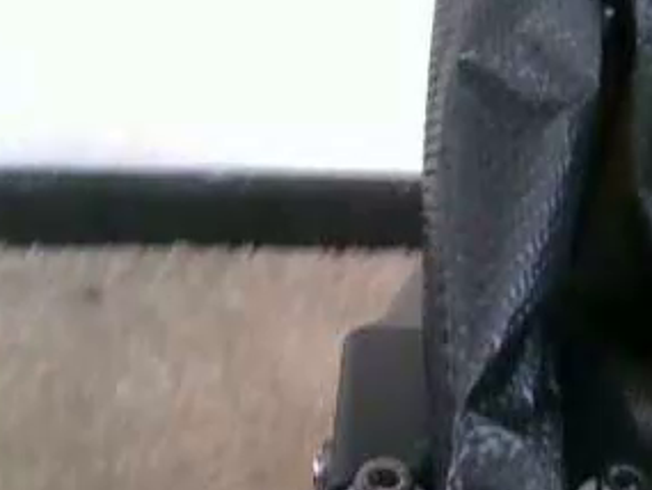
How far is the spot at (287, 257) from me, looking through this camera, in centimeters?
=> 53.8
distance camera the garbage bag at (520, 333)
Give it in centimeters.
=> 9.4
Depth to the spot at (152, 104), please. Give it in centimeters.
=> 46.4
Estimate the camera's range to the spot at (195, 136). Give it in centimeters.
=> 48.2
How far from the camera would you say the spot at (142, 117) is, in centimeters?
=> 47.1
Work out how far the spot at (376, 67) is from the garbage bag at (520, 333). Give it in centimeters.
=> 36.8
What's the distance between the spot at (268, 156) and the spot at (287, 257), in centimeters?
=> 6.7
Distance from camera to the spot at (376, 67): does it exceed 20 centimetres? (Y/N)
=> Y
